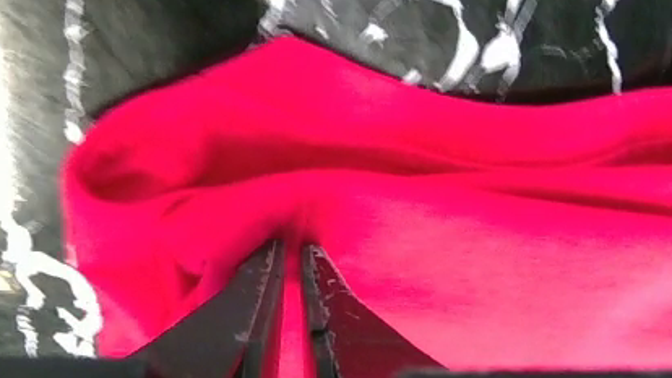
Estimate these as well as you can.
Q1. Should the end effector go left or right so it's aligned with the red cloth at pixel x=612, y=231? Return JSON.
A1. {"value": "right"}

